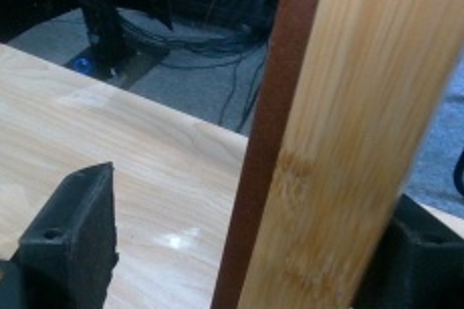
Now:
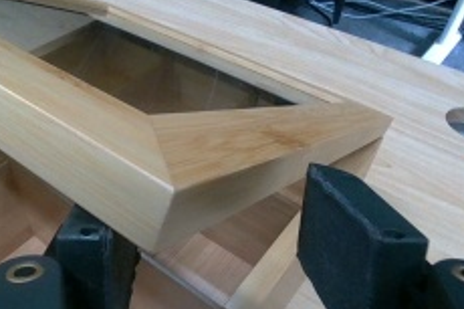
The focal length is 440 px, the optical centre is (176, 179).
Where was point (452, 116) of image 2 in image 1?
hidden
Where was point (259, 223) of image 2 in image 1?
out of view
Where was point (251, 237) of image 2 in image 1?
out of view
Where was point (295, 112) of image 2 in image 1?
out of view
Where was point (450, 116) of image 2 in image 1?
hidden
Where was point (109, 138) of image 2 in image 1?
out of view
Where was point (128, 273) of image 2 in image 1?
on the gripper
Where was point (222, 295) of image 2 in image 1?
out of view
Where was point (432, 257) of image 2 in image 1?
out of view
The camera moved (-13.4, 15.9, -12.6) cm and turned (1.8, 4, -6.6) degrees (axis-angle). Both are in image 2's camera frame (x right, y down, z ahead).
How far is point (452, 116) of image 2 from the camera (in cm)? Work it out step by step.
Same point in image 1: hidden, so can't triangulate
Depth by eye: about 40.1 cm
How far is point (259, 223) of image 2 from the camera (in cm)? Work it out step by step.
Same point in image 1: out of view, so can't triangulate
Depth by eye: about 24.0 cm
